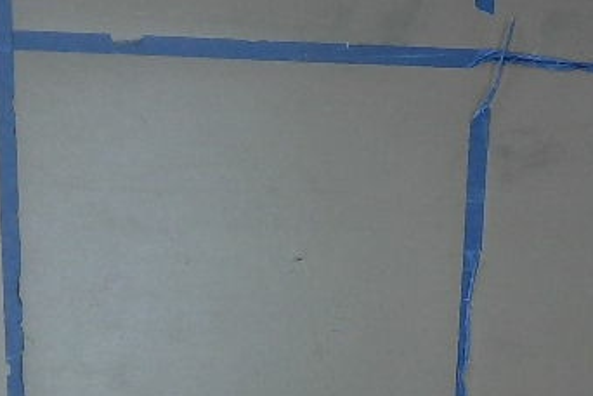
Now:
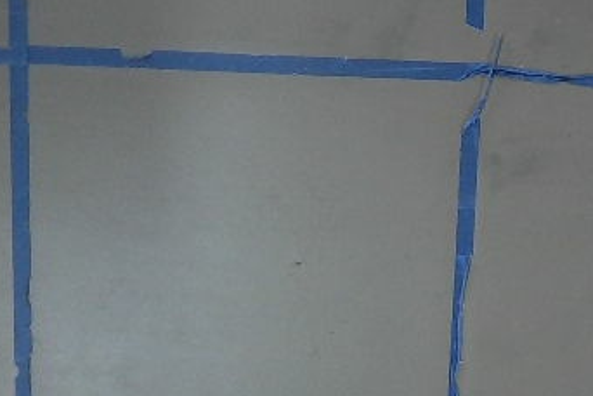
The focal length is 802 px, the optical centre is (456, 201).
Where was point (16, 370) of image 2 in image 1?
[8, 369]
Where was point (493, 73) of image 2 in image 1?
[504, 60]
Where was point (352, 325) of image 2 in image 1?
[356, 323]
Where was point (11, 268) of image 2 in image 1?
[0, 263]
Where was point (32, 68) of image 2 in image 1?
[17, 54]
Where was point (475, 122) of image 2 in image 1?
[485, 111]
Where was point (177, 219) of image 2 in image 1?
[172, 213]
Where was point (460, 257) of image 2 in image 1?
[468, 253]
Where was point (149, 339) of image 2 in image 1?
[145, 337]
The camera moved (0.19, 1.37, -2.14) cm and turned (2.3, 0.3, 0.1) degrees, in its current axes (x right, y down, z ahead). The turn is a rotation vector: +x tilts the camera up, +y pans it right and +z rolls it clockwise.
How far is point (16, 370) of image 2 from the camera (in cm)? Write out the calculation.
Match in image 1: (8, 369)
Lens distortion: small
Without the rotation = (8, 369) rotated by (-2.3, -0.3, -0.1) degrees = (-1, 404)
Disparity in y = 404 - 370 = 34 px
Pixels from centre = 404 - 201 = 203 px
Depth = (focal length * move down - pixels from centre * move ahead) / disparity = (802 * 1.37 - 203 * (-2.14)) / 34 = (1098.74 - (-434.42)) / 34 = 1533.16 / 34 = 45.1 cm
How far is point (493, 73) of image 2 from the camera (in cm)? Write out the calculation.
Match in image 1: (504, 60)
Lens distortion: small
Without the rotation = (504, 60) rotated by (-2.3, -0.3, -0.1) degrees = (499, 93)
Disparity in y = 93 - 73 = 20 px
Pixels from centre = 93 - 201 = -108 px
Depth = (focal length * move down - pixels from centre * move ahead) / disparity = (802 * 1.37 - (-108) * (-2.14)) / 20 = (1098.74 - 231.12) / 20 = 867.62 / 20 = 43.4 cm
